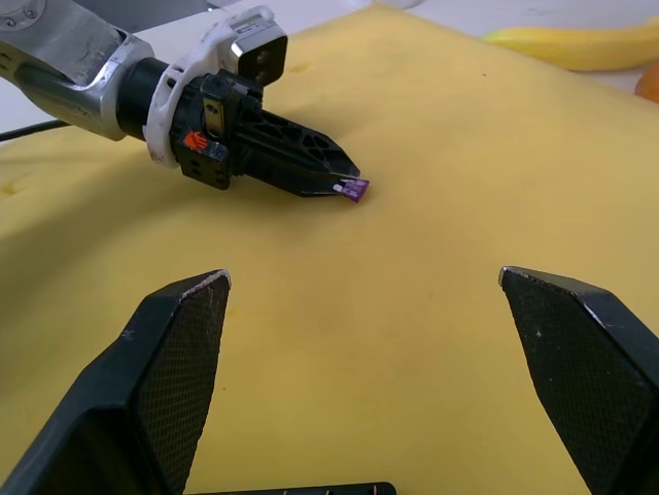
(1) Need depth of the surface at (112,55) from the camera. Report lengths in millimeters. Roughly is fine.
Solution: 223 millimeters
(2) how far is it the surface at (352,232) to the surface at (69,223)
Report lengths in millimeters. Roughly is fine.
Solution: 177 millimeters
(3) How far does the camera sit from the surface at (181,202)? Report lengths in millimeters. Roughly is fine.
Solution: 256 millimeters
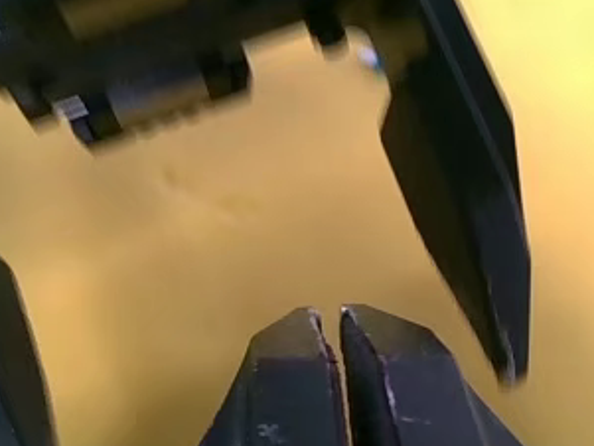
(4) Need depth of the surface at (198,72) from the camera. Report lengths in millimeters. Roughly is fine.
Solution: 144 millimeters
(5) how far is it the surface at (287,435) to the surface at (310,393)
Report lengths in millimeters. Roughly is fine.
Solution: 6 millimeters
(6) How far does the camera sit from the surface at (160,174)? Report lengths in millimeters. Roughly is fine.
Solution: 210 millimeters
